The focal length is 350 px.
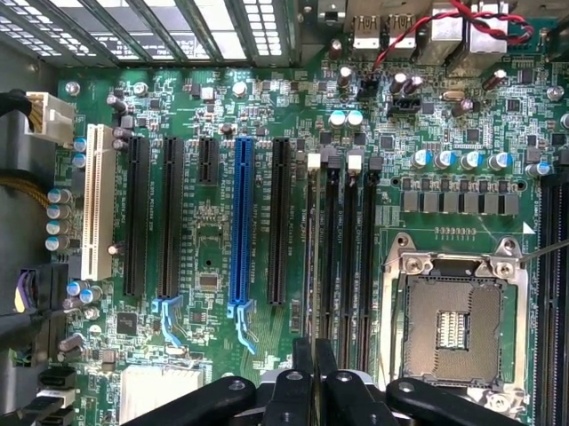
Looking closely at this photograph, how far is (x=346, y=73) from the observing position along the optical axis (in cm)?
18.3

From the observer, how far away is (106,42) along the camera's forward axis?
0.178 metres

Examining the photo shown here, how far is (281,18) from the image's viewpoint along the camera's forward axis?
15.0 cm

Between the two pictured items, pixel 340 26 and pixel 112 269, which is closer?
pixel 340 26

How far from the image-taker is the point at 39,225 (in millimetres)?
203

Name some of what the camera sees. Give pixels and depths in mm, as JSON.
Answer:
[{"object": "ram", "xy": [314, 267], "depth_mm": 192}, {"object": "open processor socket", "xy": [449, 325], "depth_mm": 188}, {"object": "green motherboard", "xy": [213, 267], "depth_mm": 200}]

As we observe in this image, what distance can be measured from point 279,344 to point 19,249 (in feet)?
0.505

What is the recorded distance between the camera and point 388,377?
0.624ft

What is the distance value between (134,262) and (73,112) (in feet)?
0.318

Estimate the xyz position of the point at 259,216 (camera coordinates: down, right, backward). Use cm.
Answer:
(0.0, -1.4, -19.8)

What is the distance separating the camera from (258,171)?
199 mm

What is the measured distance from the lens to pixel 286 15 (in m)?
0.150

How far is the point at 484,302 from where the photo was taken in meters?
0.187

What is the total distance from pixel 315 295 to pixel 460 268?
0.079 metres

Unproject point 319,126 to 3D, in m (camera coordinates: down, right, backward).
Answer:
(-0.051, 0.020, -0.196)

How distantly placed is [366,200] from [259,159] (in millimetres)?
64
